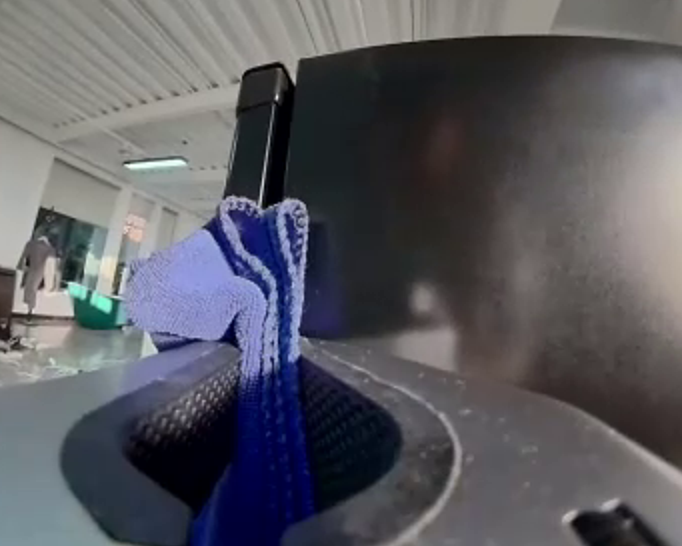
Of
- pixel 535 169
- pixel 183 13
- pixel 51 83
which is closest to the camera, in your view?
pixel 535 169

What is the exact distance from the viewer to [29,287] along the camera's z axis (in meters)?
3.096

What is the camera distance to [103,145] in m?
3.192

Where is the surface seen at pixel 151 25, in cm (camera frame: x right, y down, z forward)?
(-137.3, -182.5, 145.2)

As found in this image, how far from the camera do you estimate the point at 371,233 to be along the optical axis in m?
0.111

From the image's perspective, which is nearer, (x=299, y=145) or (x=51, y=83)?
(x=299, y=145)

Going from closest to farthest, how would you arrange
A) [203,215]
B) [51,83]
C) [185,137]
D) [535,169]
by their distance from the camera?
1. [535,169]
2. [51,83]
3. [185,137]
4. [203,215]

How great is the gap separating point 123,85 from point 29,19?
3.764 feet

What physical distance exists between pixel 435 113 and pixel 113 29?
9.298 ft

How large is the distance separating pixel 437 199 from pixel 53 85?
4065mm

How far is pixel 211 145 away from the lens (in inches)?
138.16

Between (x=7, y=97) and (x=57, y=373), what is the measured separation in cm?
351.9

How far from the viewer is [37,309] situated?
11.080 feet

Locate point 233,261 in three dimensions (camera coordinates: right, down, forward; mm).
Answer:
(-34, -3, 92)

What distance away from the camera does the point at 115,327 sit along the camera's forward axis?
4552mm

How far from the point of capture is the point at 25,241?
2949 mm

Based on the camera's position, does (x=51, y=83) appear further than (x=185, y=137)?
No

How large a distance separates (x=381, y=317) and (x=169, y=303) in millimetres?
68

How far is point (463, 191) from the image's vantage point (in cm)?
10.8

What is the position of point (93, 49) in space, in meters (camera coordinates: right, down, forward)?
(-2.104, -1.861, 1.547)

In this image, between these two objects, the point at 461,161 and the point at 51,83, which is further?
the point at 51,83

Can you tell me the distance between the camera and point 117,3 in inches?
46.13

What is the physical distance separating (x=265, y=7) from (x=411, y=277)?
226.3 centimetres
